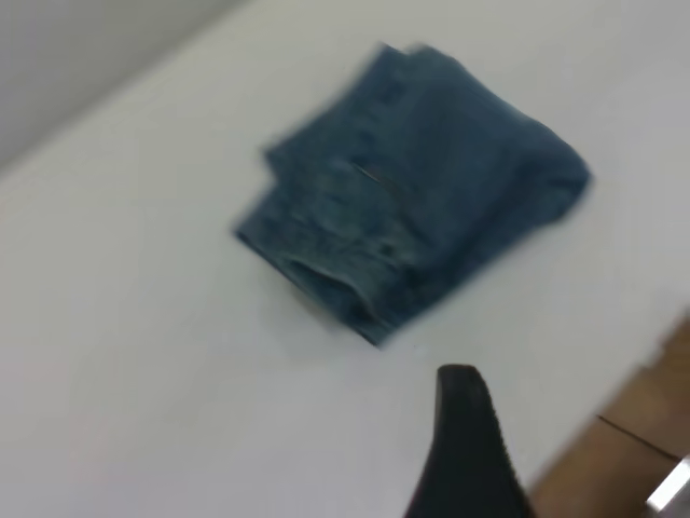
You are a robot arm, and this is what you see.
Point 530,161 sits 22.7 in from the camera.
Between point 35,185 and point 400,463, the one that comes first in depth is point 400,463.
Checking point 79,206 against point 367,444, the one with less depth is point 367,444.
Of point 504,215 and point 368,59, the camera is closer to point 504,215.
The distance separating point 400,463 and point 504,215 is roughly 9.1 in.
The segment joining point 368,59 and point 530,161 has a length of 8.7 in.
